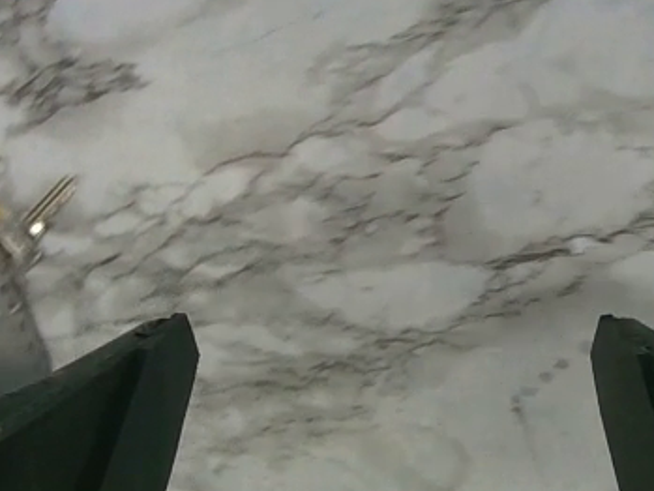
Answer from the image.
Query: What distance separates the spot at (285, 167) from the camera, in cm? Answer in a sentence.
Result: Seen from the camera, the spot at (285, 167) lies at a depth of 29.7 cm.
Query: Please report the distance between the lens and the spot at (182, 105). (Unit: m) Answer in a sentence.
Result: The z-distance from the camera to the spot at (182, 105) is 0.311 m.
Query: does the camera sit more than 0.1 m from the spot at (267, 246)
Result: Yes
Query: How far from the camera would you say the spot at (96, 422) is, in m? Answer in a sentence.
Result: Relative to the camera, the spot at (96, 422) sits at a depth of 0.111 m.
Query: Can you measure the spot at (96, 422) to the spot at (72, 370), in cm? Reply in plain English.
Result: Straight-line distance, the spot at (96, 422) to the spot at (72, 370): 1.0 cm.
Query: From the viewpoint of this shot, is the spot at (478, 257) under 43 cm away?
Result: Yes
